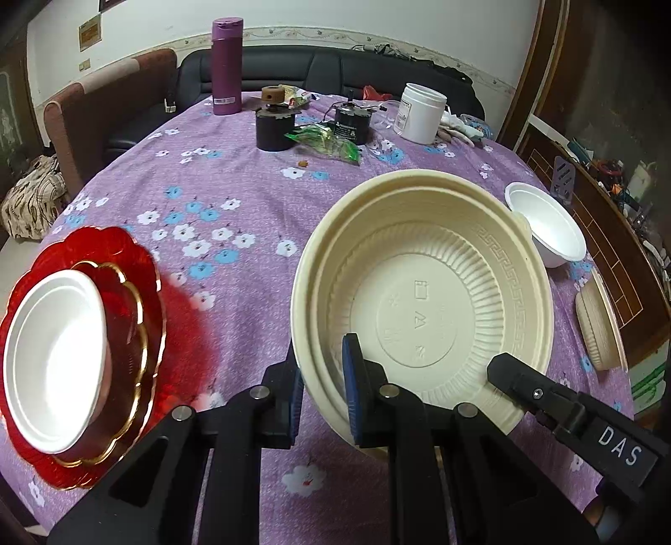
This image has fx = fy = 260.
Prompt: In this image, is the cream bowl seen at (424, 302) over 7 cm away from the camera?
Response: Yes.

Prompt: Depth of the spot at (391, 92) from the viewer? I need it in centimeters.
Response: 111.2 cm.

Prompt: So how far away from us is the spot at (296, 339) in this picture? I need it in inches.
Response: 3.7 in.

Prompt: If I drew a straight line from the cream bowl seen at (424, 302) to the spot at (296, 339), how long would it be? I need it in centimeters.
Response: 8.8 cm.

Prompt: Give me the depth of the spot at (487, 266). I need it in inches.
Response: 5.5 in.

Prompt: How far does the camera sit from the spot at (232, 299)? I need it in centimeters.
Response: 18.6 cm.

